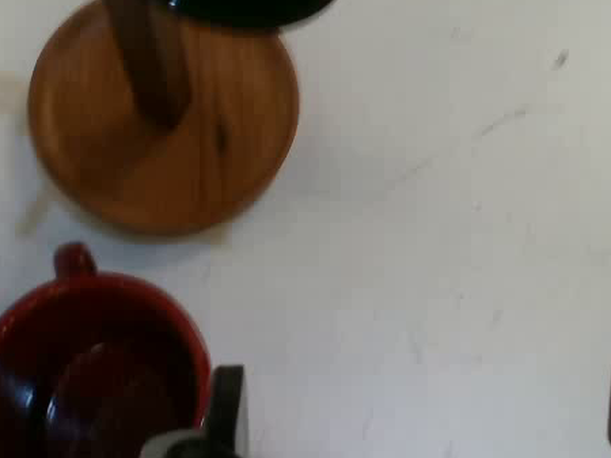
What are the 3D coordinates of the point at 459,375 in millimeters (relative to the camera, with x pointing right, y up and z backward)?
(78, -74, -417)

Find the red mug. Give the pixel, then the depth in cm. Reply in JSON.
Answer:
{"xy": [82, 383], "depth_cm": 40.8}

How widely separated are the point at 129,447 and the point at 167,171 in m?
0.144

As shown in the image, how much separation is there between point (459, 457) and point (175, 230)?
7.19 inches

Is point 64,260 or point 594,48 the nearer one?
point 64,260

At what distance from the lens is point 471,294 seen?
0.430 m

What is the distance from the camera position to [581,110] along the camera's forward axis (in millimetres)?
465

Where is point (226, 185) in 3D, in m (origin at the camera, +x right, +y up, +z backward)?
(-0.042, 0.023, -0.436)

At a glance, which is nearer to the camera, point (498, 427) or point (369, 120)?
point (498, 427)

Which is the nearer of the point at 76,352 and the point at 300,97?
the point at 76,352

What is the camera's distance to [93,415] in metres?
0.403

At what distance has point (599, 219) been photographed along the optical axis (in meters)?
0.444

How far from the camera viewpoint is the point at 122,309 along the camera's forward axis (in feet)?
1.212

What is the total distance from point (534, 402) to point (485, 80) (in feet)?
0.590

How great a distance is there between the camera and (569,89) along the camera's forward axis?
0.469m

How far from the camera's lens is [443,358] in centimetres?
42.0

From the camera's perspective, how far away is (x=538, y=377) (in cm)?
41.7

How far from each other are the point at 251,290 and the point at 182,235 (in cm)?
4.7
